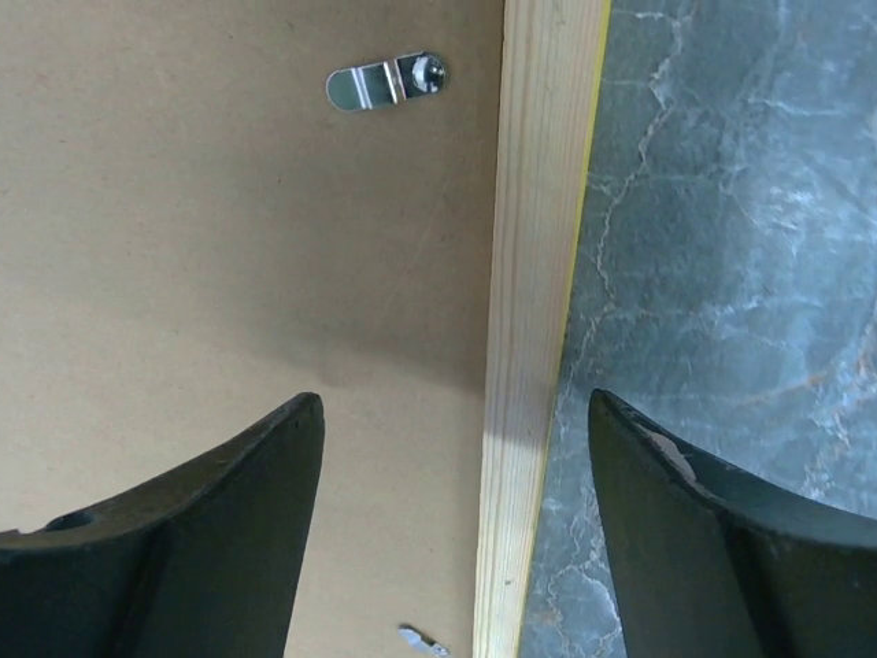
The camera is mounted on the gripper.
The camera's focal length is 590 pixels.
forward distance from the fingertips along the gripper's pointing direction to the small metal clip ... 2.5 centimetres
L/R of the small metal clip w.r.t. gripper ... Left
